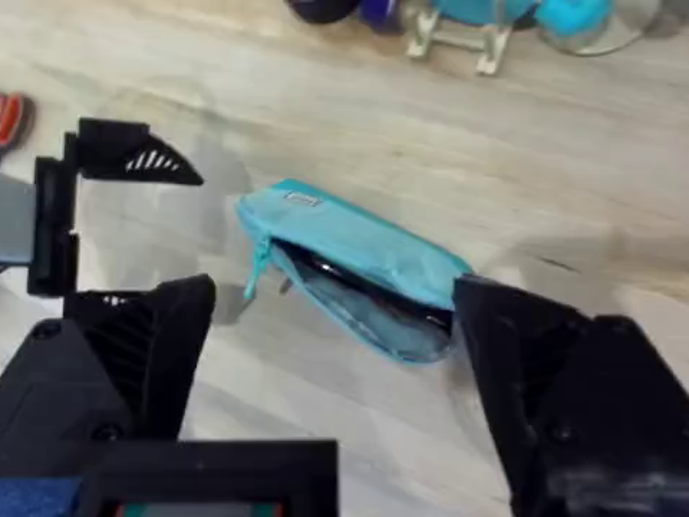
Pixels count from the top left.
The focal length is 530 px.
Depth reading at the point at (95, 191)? 0.608 m.
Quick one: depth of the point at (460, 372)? 0.480 m.
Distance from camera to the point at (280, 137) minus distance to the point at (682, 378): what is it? 0.112 m.
